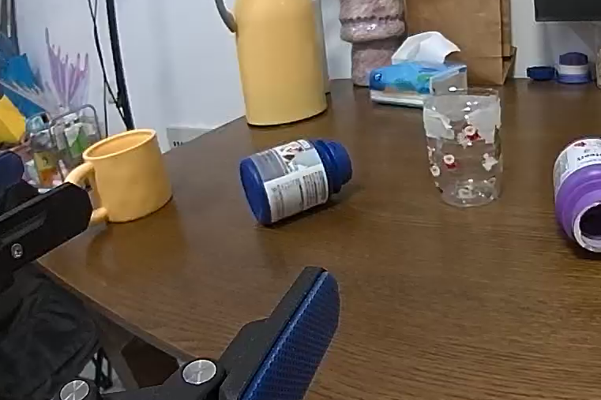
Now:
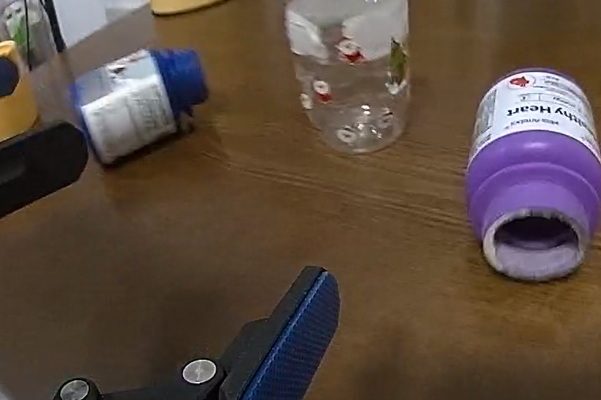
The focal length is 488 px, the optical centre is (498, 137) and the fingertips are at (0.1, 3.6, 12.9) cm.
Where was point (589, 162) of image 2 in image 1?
out of view
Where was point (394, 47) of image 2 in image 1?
[496, 132]
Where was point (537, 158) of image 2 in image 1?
[600, 177]
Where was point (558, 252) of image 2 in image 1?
out of view
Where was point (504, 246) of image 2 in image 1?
[585, 230]
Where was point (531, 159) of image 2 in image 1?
[597, 178]
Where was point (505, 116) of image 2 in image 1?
[575, 161]
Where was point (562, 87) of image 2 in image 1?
out of view
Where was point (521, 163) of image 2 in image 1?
[591, 180]
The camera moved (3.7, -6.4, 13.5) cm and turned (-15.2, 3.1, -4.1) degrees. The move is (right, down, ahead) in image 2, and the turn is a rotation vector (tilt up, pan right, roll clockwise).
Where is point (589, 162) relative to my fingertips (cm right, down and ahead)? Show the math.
Same point in image 1: out of view, so can't triangulate
Depth ≈ 19.9 cm
Right of the camera = (x - centre x) × depth / focal length = (589 - 498) × 19.9 / 488 = 3.7 cm
Down from the camera = (y - centre y) × depth / focal length = (162 - 137) × 19.9 / 488 = 1.0 cm
From the fingertips = (right, down, depth) - fingertips = (3.7, 1.0, 19.9) - (0.1, 3.6, 12.9) = (3.6, -2.6, 7.0) cm
Is that point where the fingertips would close? no
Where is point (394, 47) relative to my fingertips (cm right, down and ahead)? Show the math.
Same point in image 1: (496, 132)
Lens distortion: small
Corrected for the turn = (496, 132) rotated by (15.2, -3.1, 4.1) degrees = (474, -2)
Disparity in x = 474 - 394 = 80 px
Pixels from centre = 474 - 498 = -24 px
Depth = (focal length × move right - pixels from centre × move ahead) / disparity = (488 × 3.7 - (-24) × 13.5) / 80 = (1805.6 - (-324)) / 80 = 2129.6 / 80 = 26.6 cm
Right of the camera ≈ -5.8 cm
Down from the camera ≈ -5.1 cm
From the fingertips = (right, down, depth) - fingertips = (-5.8, -5.1, 26.6) - (0.1, 3.6, 12.9) = (-5.9, -8.7, 13.7) cm
Is that point where the fingertips would close? no
